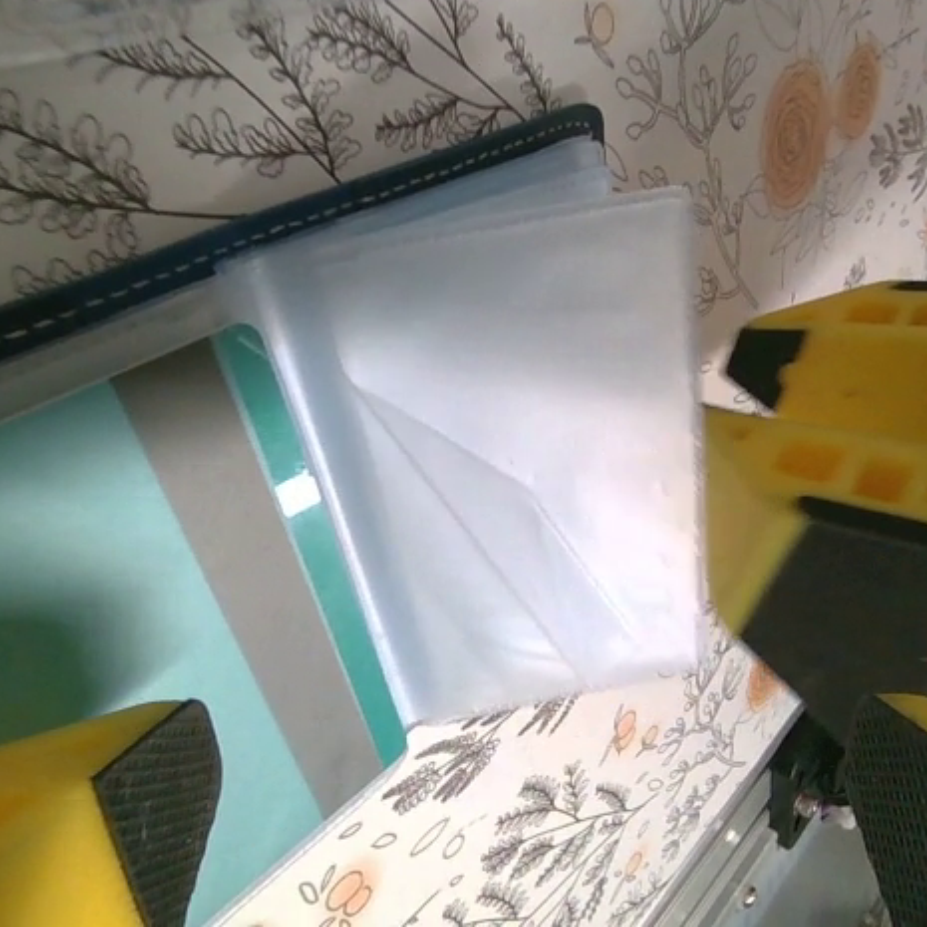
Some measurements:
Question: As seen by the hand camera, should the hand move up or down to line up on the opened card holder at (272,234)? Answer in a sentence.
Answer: Go up.

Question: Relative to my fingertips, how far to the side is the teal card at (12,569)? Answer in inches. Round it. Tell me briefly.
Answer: 2in left.

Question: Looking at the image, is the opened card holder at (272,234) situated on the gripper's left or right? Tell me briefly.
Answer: Confirmed: left.

